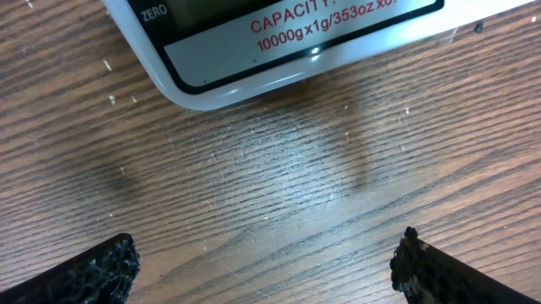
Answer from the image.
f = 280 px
Please say whether the scale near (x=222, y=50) lies to the right of the robot's hand. No
How far does the camera sit from the scale? Tell me briefly. 6.7 centimeters.
